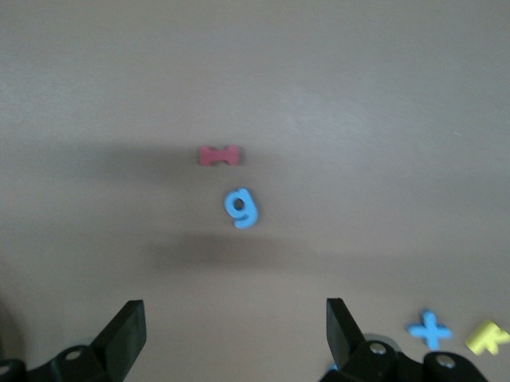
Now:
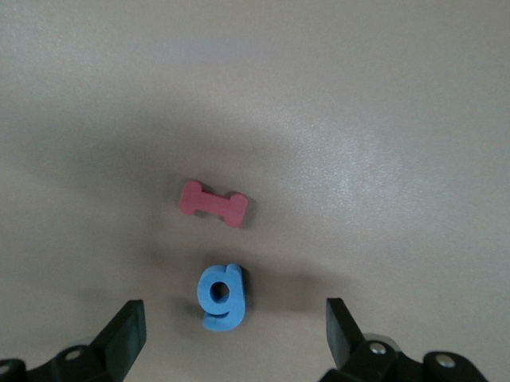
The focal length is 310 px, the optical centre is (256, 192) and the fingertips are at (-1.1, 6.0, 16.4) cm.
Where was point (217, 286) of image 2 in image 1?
[236, 202]
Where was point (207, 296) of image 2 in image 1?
[232, 208]
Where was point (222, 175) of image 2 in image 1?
[218, 137]
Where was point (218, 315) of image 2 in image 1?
[241, 218]
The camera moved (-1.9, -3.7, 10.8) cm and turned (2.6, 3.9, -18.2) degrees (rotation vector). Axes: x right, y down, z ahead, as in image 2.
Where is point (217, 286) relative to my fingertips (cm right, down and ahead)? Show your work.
Same point in image 1: (236, 202)
Lens distortion: small
Corrected for the turn = (236, 202) rotated by (-2.6, -3.9, 18.2) degrees = (211, 206)
Shift in y = 206 − 286 = -80 px
Pixels from centre = 206 − 192 = 14 px
Depth = (focal length × move down − pixels from centre × move ahead) / shift = (310 × (-3.7) − 14 × 10.8) / (-80) = (-1147 − 151.2) / (-80) = -1298.2 / (-80) = 16.2 cm
Right of the camera = (x − centre x) × depth / focal length = (217 − 256) × 16.2 / 310 = -2.0 cm
Down from the camera = (y − centre y) × depth / focal length = (286 − 192) × 16.2 / 310 = 4.9 cm
Offset = (right, down, depth) − fingertips = (-2.0, 4.9, 16.2) − (-1.1, 6.0, 16.4) = (-0.9, -1.1, -0.2) cm
If I closed now, would that point be between the fingertips? maybe
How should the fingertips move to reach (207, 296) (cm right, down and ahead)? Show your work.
Same point in image 1: (232, 208)
Lens distortion: small
Corrected for the turn = (232, 208) rotated by (-2.6, -3.9, 18.2) degrees = (205, 210)
Shift in y = 210 − 296 = -86 px
Pixels from centre = 210 − 192 = 18 px
Depth = (focal length × move down − pixels from centre × move ahead) / shift = (310 × (-3.7) − 18 × 10.8) / (-86) = (-1147 − 194.4) / (-86) = -1341.4 / (-86) = 15.6 cm
Right of the camera = (x − centre x) × depth / focal length = (207 − 256) × 15.6 / 310 = -2.5 cm
Down from the camera = (y − centre y) × depth / focal length = (296 − 192) × 15.6 / 310 = 5.2 cm
Offset = (right, down, depth) − fingertips = (-2.5, 5.2, 15.6) − (-1.1, 6.0, 16.4) = (-1.4, -0.8, -0.8) cm
If I closed now, would that point be between the fingertips? yes
